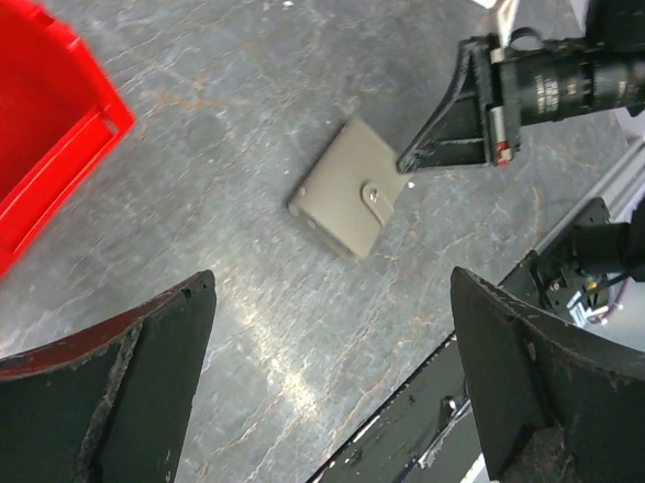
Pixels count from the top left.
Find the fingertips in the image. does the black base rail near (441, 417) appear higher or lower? Lower
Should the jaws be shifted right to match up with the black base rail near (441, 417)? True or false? True
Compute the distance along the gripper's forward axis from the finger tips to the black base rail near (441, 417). 0.040 meters
